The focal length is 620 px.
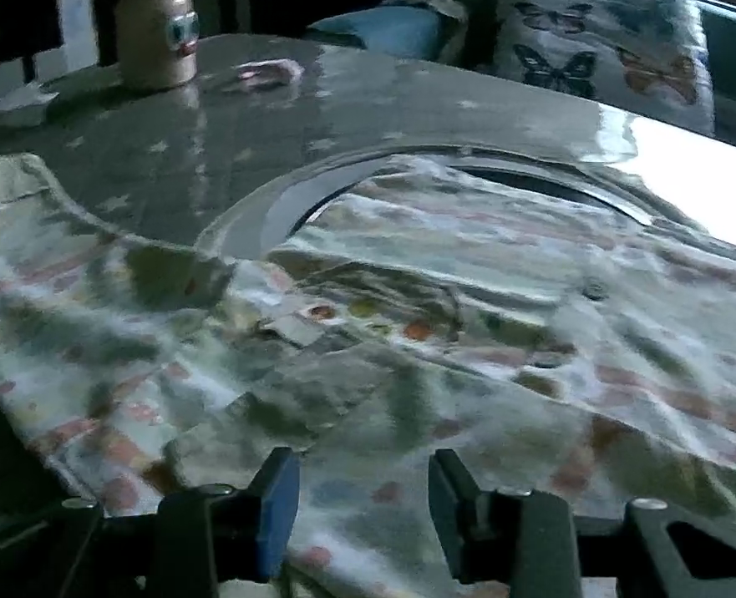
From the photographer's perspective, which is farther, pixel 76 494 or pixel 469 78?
pixel 469 78

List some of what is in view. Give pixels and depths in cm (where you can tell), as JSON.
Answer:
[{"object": "small pink ring", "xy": [266, 72]}, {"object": "butterfly cushion", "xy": [605, 44], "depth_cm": 148.9}, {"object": "beige jar", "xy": [158, 19], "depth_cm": 56.2}, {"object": "pale floral garment", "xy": [446, 337], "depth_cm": 28.0}]

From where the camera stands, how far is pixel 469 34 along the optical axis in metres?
1.758

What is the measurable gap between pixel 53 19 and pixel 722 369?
4782mm

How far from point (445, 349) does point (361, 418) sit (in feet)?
0.234

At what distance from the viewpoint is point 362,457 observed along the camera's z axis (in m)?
0.201

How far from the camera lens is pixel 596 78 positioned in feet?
4.862

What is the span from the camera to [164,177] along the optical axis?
419mm

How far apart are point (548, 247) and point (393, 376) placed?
0.164 meters

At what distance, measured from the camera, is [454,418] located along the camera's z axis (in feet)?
0.693

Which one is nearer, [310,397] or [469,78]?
[310,397]

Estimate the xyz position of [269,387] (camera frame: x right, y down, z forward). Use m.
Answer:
(-0.037, 0.033, 0.230)

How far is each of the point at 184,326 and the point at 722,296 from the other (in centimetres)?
28.6

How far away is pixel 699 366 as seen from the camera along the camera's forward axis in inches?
10.20

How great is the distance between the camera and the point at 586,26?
1514mm

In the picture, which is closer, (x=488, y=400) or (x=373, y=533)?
(x=373, y=533)

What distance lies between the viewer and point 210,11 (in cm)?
276.6

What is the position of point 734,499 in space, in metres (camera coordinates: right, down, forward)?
(0.132, 0.072, 0.187)
